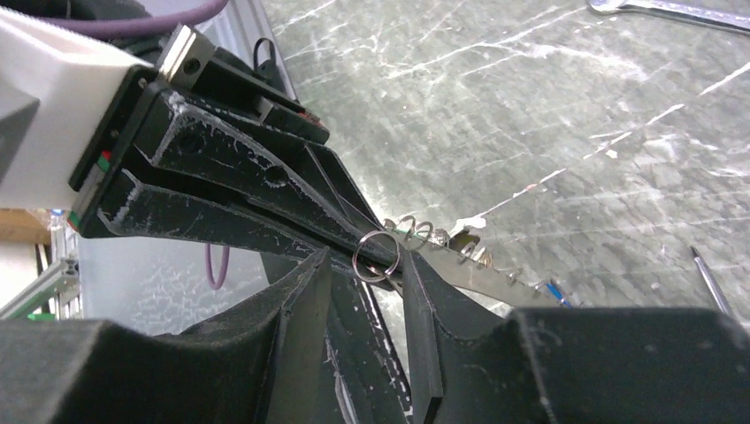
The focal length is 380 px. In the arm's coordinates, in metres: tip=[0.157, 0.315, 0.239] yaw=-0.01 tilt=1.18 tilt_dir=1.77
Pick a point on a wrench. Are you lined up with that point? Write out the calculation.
Wrench: at (730, 26)
Spot straight below the gripper: (493, 288)
Offset right in the picture ≈ 0.201 m
Offset up in the picture ≈ 0.198 m
Picture right, in the arm's axes = (cos(yaw), sin(yaw)) = (cos(-0.01), sin(-0.01)) = (1.000, -0.010)
Picture up, in the arm's axes = (-sin(yaw), cos(yaw)) = (0.010, 1.000)
Move = offset right × picture right + offset up × picture up = 0.201 × (1.000, -0.010) + 0.198 × (0.010, 1.000) = (0.203, 0.196) m
Target = tip + move = (0.157, 0.315) + (0.203, 0.196) = (0.360, 0.511) m
Distance to move = √(0.203² + 0.196²) = 0.282 m
Lined up (within 0.02 m)? 0.282 ≥ 0.02, so no
